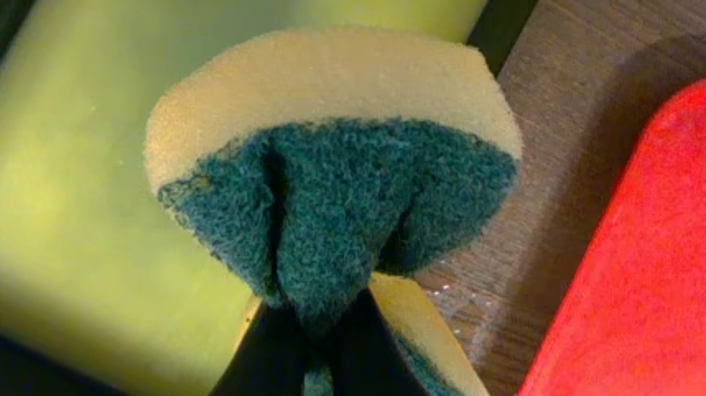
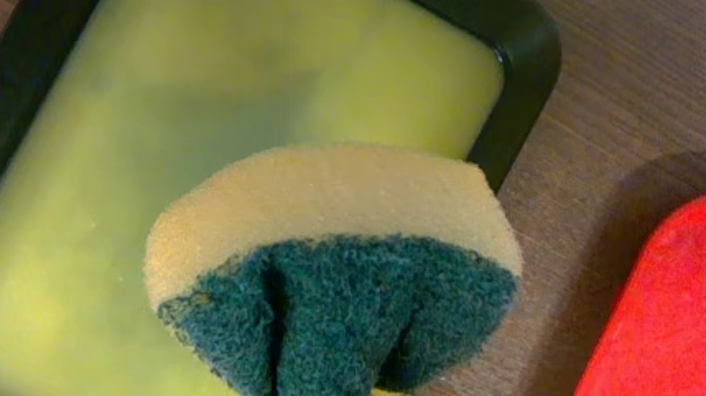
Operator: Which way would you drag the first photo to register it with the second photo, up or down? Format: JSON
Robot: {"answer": "down"}
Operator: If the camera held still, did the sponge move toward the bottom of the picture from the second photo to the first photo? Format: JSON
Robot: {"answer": "no"}
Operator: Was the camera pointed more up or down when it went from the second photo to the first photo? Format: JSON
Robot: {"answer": "down"}
